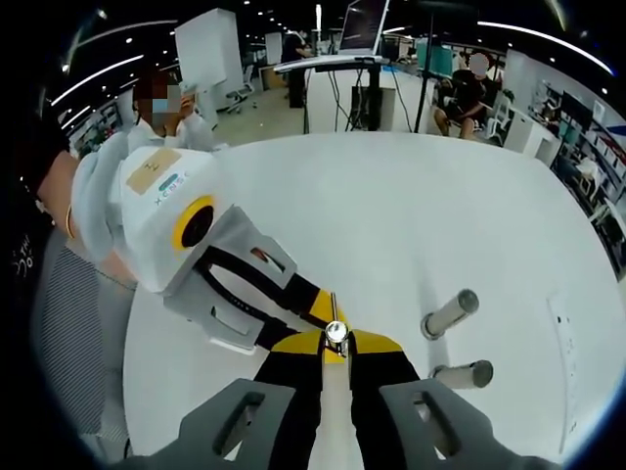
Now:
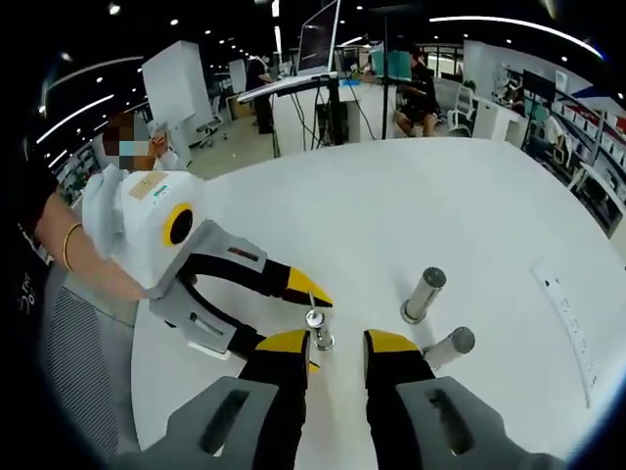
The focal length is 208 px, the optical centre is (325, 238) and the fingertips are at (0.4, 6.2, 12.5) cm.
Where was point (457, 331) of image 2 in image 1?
[479, 363]
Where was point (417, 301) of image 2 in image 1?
[441, 318]
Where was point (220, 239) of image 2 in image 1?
[244, 234]
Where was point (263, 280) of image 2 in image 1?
[285, 294]
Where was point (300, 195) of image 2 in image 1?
[330, 179]
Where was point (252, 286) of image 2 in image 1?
[276, 299]
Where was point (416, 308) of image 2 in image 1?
[438, 325]
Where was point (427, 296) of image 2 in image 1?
[455, 318]
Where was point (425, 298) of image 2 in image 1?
[452, 319]
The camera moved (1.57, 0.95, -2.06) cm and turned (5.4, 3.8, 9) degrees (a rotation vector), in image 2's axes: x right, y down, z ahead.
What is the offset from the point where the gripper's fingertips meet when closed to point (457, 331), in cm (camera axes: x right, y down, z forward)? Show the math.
In image 1: (479, 363)
Lens distortion: too large to triangulate
Depth by eye ≈ 10.5 cm
Right of the camera ≈ 8.5 cm
Down from the camera ≈ 6.0 cm
Offset = (right, down, depth) - fingertips = (8.5, 6.0, 10.5) - (0.4, 6.2, 12.5) = (8.1, -0.2, -2.0) cm
Would closing now pinch that exact spot? no
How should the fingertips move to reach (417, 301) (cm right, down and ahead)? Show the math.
In image 1: (441, 318)
Lens distortion: too large to triangulate
Depth by eye ≈ 15.6 cm
Right of the camera ≈ 7.6 cm
Down from the camera ≈ 5.2 cm
Offset = (right, down, depth) - fingertips = (7.6, 5.2, 15.6) - (0.4, 6.2, 12.5) = (7.2, -1.0, 3.1) cm
Would closing now pinch that exact spot? no
